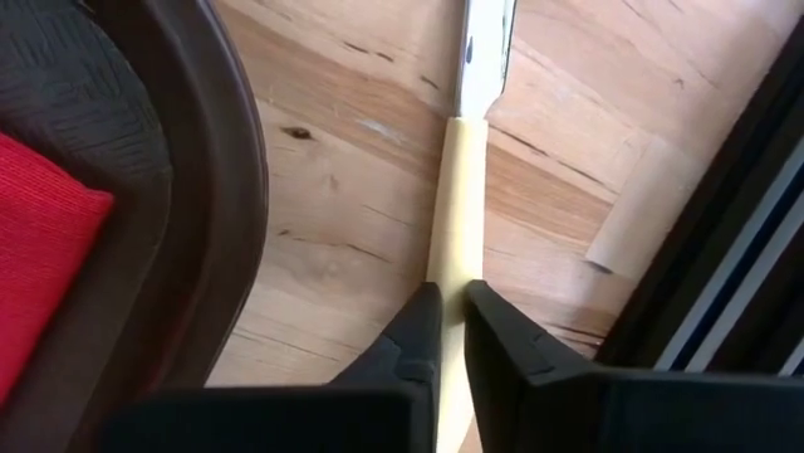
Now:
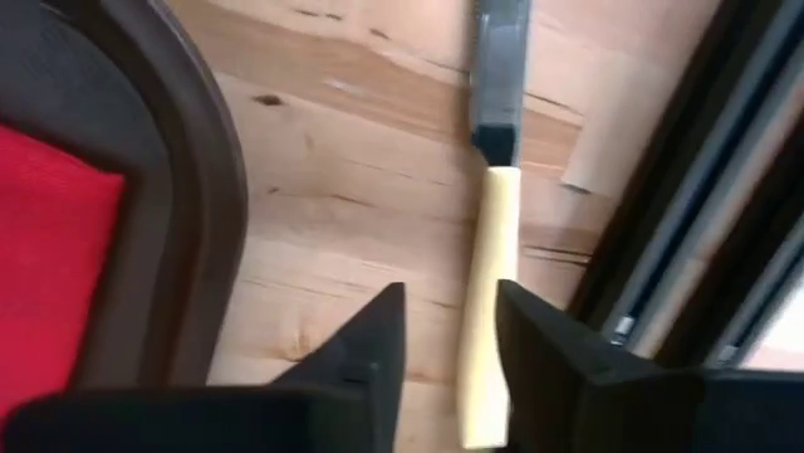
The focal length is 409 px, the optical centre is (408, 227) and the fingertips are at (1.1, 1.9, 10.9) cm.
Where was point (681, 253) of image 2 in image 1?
[708, 346]
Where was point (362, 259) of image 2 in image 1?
[365, 319]
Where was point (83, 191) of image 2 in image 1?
[61, 206]
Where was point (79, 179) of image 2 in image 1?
[60, 192]
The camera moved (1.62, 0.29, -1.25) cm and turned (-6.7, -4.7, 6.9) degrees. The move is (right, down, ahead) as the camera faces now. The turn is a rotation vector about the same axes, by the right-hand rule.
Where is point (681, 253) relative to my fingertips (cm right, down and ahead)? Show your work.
Match in image 1: (708, 346)
Lens distortion: small
With the camera's turn undone = (708, 346) rotated by (6.7, 4.7, -6.9) degrees = (765, 262)
Shift in x = 765 - 681 = 84 px
Pixels from centre = 765 - 408 = 357 px
Depth = (focal length * move right - pixels from centre * move ahead) / shift = (409 * 1.62 - 357 * (-1.25)) / 84 = (662.58 - (-446.25)) / 84 = 1108.83 / 84 = 13.2 cm
Right of the camera = (x - centre x) * depth / focal length = (681 - 408) * 13.2 / 409 = 8.8 cm
Down from the camera = (y - centre y) * depth / focal length = (253 - 227) * 13.2 / 409 = 0.8 cm
From the fingertips = (right, down, depth) - fingertips = (8.8, 0.8, 13.2) - (1.1, 1.9, 10.9) = (7.7, -1.1, 2.3) cm
Is that point where the fingertips would close? no
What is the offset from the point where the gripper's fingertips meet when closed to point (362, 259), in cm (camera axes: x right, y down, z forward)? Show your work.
Match in image 1: (365, 319)
Lens distortion: small
With the camera's turn undone = (365, 319) rotated by (6.7, 4.7, -6.9) degrees = (407, 272)
Shift in x = 407 - 362 = 45 px
Pixels from centre = 407 - 408 = -1 px
Depth = (focal length * move right - pixels from centre * move ahead) / shift = (409 * 1.62 - (-1) * (-1.25)) / 45 = (662.58 - 1.25) / 45 = 661.33 / 45 = 14.7 cm
Right of the camera = (x - centre x) * depth / focal length = (362 - 408) * 14.7 / 409 = -1.7 cm
Down from the camera = (y - centre y) * depth / focal length = (259 - 227) * 14.7 / 409 = 1.2 cm
From the fingertips = (right, down, depth) - fingertips = (-1.7, 1.2, 14.7) - (1.1, 1.9, 10.9) = (-2.8, -0.7, 3.8) cm
Is that point where the fingertips would close? no
